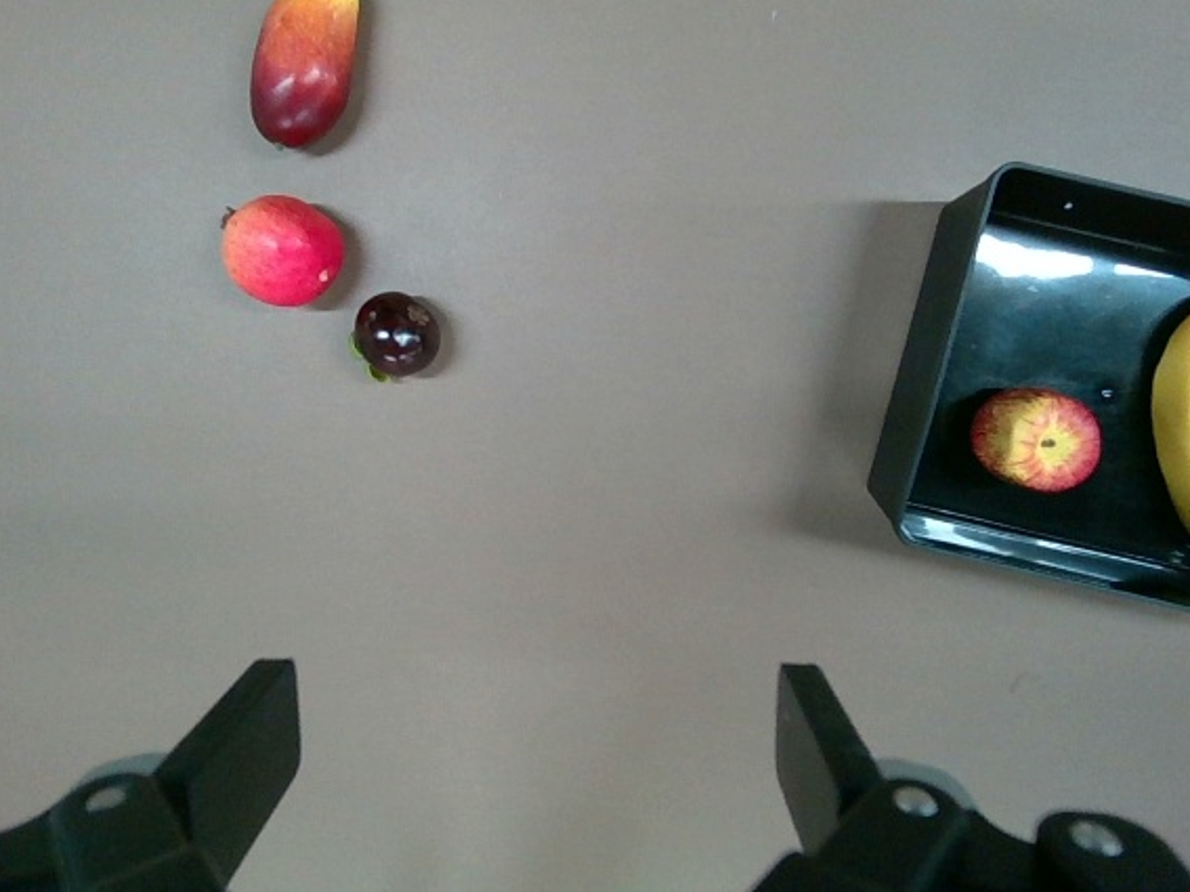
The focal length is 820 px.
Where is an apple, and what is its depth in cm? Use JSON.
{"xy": [1035, 435], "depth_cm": 53.1}
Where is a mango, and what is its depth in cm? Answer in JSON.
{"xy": [309, 32], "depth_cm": 54.4}
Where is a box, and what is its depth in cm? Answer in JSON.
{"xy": [1058, 284], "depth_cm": 58.4}
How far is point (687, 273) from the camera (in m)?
0.598
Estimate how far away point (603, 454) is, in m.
0.616
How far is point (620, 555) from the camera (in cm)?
62.4
